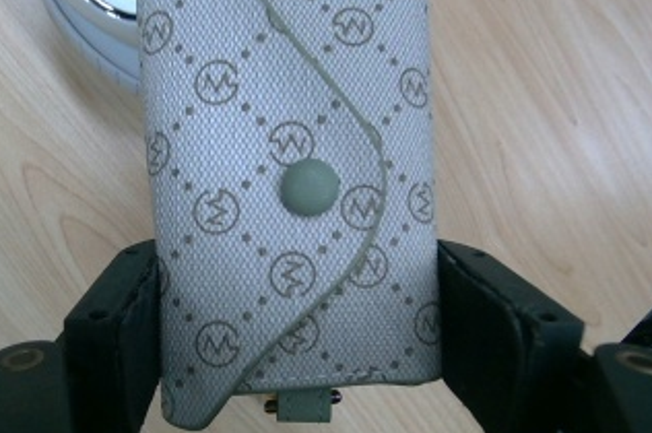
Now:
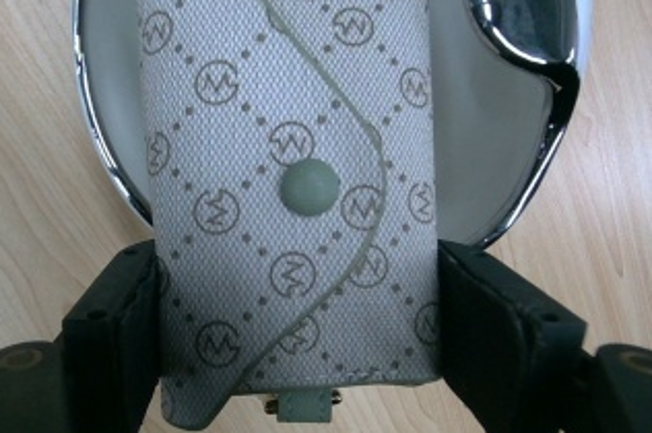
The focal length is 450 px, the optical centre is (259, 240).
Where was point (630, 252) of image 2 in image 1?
[577, 100]
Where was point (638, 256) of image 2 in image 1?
[586, 104]
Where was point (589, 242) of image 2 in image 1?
[531, 90]
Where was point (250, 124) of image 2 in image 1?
moved
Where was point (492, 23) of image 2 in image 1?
out of view
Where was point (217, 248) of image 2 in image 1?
moved
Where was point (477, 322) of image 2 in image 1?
on the gripper
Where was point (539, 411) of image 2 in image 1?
on the gripper
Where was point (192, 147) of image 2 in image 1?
moved
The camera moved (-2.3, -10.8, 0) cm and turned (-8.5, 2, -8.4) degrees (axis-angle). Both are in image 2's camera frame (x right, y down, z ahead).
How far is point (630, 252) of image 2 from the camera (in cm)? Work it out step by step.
In image 1: (577, 100)
Lens distortion: small
With the camera's turn undone = (577, 100) rotated by (8.5, -2, 8.4) degrees = (592, 77)
Disparity in y = 77 - 252 = -175 px
Pixels from centre = 77 - 240 = -163 px
Depth = (focal length * move down - pixels from centre * move ahead) / disparity = (450 * (-10.8) - (-163) * 0) / (-175) = (-4860 - 0) / (-175) = -4860 / (-175) = 27.8 cm
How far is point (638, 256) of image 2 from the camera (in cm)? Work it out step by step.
In image 1: (586, 104)
Lens distortion: small
With the camera's turn undone = (586, 104) rotated by (8.5, -2, 8.4) degrees = (599, 83)
Disparity in y = 83 - 256 = -173 px
Pixels from centre = 83 - 240 = -157 px
Depth = (focal length * move down - pixels from centre * move ahead) / disparity = (450 * (-10.8) - (-157) * 0) / (-173) = (-4860 - 0) / (-173) = -4860 / (-173) = 28.1 cm
